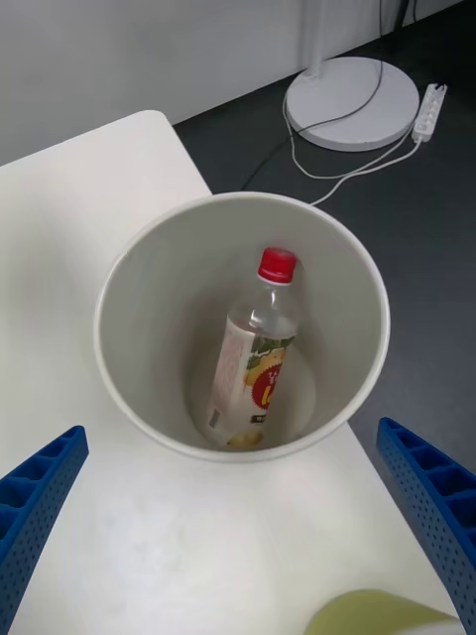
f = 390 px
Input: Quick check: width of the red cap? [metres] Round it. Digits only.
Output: 0.03
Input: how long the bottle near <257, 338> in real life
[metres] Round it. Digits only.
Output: 0.21
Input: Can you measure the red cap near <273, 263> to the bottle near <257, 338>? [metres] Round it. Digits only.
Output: 0.07
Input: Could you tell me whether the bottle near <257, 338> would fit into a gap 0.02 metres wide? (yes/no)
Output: no
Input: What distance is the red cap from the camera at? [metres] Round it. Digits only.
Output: 0.34
